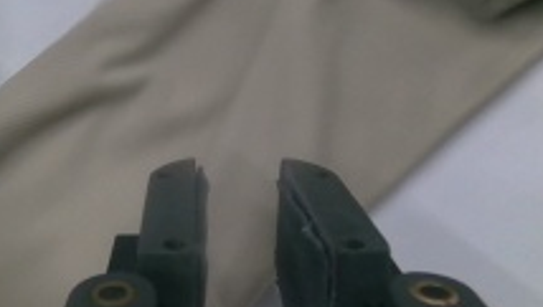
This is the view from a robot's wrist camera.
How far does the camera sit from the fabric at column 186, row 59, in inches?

It's about 6.3 inches away.

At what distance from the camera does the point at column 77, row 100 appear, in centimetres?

Looks like 14.9 centimetres.

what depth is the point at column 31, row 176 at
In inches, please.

That's 5.6 inches.

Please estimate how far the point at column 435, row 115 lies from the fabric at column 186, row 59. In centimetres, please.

About 6.9 centimetres apart.

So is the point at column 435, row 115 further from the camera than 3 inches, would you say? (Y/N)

Y.

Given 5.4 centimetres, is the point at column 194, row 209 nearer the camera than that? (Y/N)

N.

